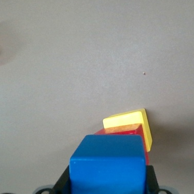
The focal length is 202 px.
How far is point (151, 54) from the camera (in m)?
0.28
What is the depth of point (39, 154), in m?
0.32
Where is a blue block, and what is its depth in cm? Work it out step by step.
Pixel: (108, 178)
Endpoints: (70, 179), (146, 179)
Size in the image = 146 − 70 = 76 px
True size ≈ 5.0 cm
Distance = focal length × true size ÷ size in the image = 202 × 5.0 ÷ 76 = 13.3 cm
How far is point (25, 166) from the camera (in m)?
0.33
